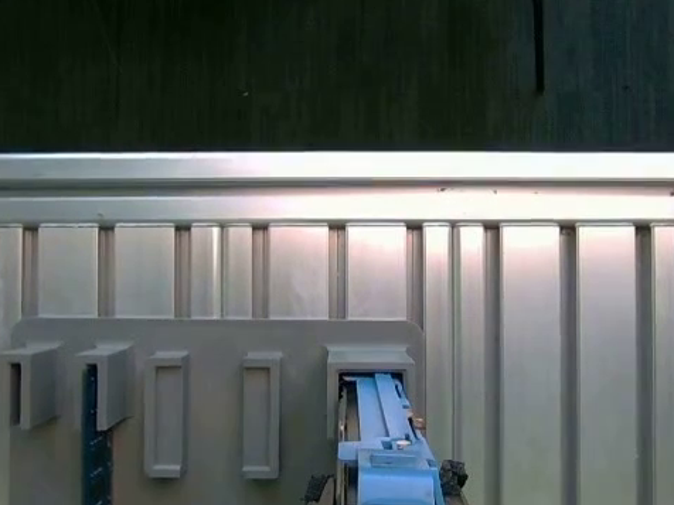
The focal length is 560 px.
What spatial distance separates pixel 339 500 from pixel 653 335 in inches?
8.95

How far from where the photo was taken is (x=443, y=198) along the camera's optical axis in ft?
0.953

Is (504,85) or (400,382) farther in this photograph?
(504,85)

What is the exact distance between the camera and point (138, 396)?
0.278 meters

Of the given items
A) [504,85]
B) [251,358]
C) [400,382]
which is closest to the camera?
[400,382]

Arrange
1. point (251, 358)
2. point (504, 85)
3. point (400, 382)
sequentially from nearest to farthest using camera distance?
point (400, 382) → point (251, 358) → point (504, 85)

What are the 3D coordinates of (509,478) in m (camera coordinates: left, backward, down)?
(-0.089, -0.283, 0.117)

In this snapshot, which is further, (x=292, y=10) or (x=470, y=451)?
(x=292, y=10)

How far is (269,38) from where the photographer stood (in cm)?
112.5

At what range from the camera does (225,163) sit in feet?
0.955

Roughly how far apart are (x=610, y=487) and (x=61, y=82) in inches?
46.58

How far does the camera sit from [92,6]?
44.50 inches

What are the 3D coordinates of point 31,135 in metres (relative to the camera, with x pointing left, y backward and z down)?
(0.606, -1.123, -0.233)

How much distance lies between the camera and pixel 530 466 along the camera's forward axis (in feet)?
0.930

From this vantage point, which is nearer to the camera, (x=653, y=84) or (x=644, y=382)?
(x=644, y=382)

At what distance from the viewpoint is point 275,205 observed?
291 millimetres

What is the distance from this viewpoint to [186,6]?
1.129 metres

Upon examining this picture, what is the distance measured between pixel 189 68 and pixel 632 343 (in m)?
1.035

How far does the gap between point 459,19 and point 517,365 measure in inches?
39.57

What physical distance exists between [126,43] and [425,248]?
104.4 centimetres

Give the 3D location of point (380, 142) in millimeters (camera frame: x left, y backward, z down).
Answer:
(-86, -1111, -218)

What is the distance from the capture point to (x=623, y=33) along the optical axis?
1.128 metres

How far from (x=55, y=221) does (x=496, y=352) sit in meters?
0.238
